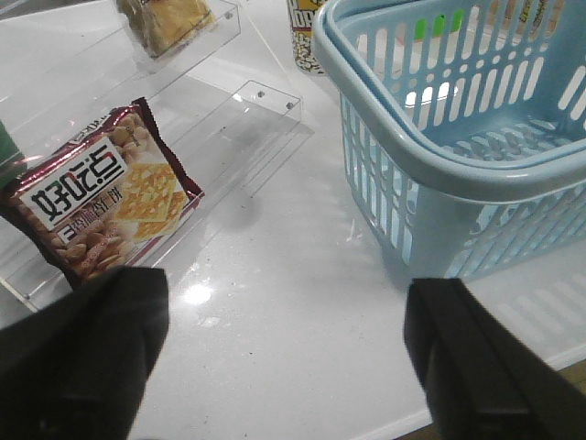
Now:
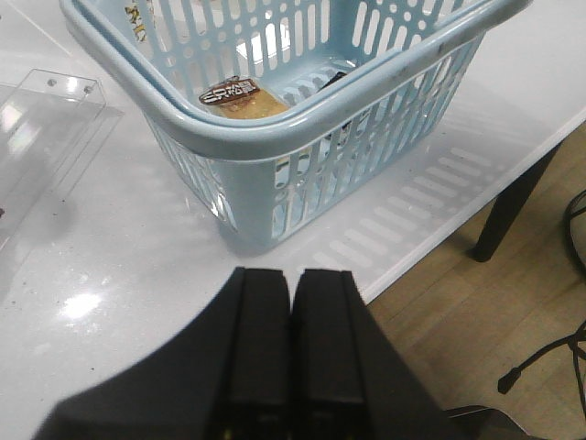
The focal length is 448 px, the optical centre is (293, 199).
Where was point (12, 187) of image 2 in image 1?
[213, 176]
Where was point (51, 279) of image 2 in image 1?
[230, 262]
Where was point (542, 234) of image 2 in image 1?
out of view
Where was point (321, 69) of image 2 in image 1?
[516, 125]
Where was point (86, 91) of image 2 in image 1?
[288, 106]
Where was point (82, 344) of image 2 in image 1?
[246, 328]
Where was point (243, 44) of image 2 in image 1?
[446, 88]
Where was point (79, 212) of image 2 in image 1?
[262, 210]
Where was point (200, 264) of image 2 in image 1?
[361, 287]
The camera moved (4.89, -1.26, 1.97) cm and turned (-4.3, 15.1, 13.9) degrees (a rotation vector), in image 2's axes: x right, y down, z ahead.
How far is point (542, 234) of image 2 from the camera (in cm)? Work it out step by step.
Match in image 1: out of view, so can't triangulate
Estimated depth ≈ 132.7 cm
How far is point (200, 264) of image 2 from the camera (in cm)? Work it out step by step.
Match in image 1: (361, 287)
Lens distortion: small
With the camera's turn undone = (361, 287) rotated by (4.3, -15.1, -13.9) degrees = (258, 248)
Disparity in x = 258 − 200 = 58 px
Pixels from centre = 258 − 293 = -35 px
Depth = (focal length × move right − pixels from centre × move ahead) ÷ disparity = (448 × 4.89 − (-35) × 1.97) ÷ 58 = (2190.72 − (-68.95)) ÷ 58 = 2259.67 ÷ 58 = 39.0 cm
